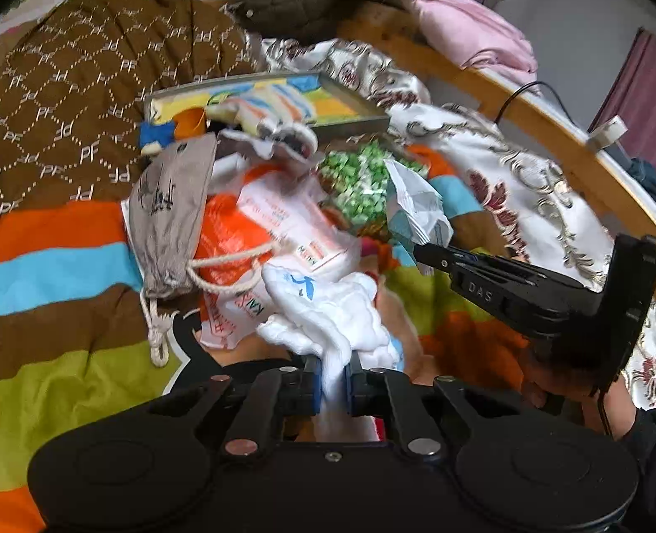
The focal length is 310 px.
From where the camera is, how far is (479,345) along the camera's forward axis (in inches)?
10.43

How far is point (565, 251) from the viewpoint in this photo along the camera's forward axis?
0.35 metres

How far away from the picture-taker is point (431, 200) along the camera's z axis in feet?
0.86

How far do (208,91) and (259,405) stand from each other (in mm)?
596

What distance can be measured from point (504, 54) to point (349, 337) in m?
0.72

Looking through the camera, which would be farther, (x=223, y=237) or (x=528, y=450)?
(x=223, y=237)

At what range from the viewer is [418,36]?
53.8cm

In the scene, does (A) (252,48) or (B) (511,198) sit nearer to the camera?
(B) (511,198)

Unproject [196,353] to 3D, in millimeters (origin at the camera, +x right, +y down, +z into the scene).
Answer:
(-89, 58, 192)

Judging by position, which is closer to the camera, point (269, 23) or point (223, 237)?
point (223, 237)

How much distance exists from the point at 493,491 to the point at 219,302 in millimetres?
216

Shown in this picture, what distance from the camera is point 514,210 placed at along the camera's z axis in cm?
39.0

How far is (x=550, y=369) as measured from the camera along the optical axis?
0.17m

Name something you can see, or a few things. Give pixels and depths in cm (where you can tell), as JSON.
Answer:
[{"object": "wrapper", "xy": [413, 207], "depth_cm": 25.9}, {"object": "wooden bed rail", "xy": [539, 119], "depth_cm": 41.7}, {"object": "fluffy white cloth", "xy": [326, 311], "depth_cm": 15.2}, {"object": "grey drawstring pouch", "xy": [170, 219], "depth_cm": 21.7}, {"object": "striped blanket", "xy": [59, 270]}, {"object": "brown quilt", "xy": [79, 98]}]

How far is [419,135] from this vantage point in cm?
45.3

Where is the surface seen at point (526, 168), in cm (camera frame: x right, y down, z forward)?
(29.2, -14.8, 37.9)

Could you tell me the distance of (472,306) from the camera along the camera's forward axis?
29.5cm

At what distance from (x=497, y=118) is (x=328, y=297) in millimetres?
535
